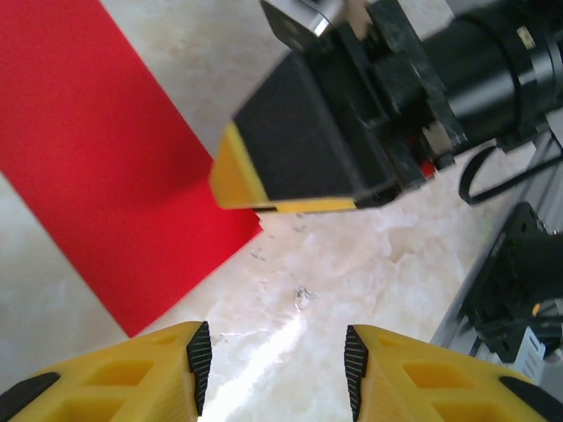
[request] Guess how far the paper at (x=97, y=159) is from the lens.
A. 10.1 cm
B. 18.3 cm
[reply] B.
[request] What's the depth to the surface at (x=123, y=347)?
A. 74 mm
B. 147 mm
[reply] A.
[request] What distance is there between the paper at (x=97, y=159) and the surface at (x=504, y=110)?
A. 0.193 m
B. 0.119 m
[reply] A.
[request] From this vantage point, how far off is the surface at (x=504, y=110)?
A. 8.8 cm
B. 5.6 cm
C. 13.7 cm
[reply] C.
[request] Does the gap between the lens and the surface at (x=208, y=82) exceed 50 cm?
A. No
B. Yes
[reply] A.
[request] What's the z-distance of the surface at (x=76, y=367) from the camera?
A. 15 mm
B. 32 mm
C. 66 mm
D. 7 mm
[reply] C.
